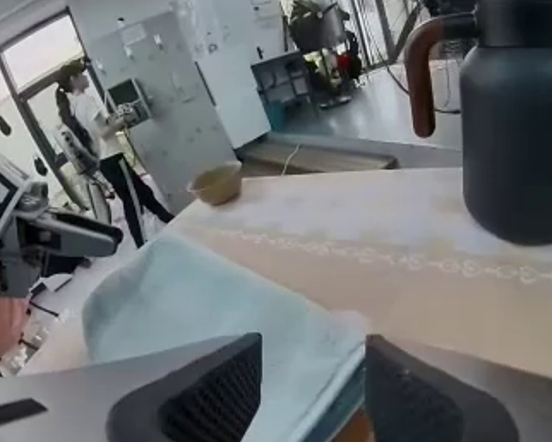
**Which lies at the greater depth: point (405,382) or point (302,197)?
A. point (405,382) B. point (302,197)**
B

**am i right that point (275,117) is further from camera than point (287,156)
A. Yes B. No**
A

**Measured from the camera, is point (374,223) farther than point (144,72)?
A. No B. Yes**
A

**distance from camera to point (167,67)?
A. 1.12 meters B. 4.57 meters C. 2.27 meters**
C

